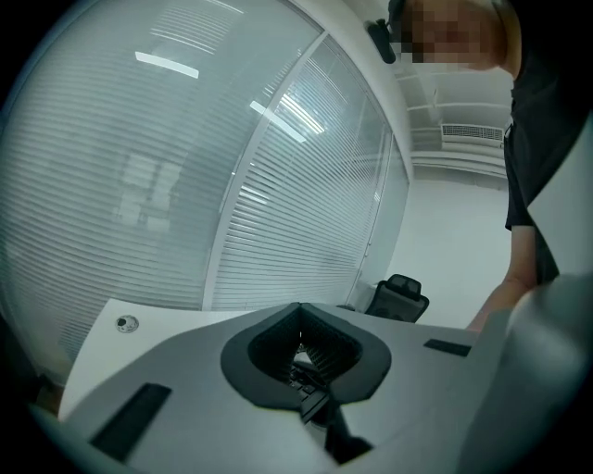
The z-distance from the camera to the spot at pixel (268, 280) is 54 centimeters.
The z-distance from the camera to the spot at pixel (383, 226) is 118 centimeters.
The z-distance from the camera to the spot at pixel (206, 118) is 28 centimeters.
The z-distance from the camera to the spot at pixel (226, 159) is 35 centimeters.
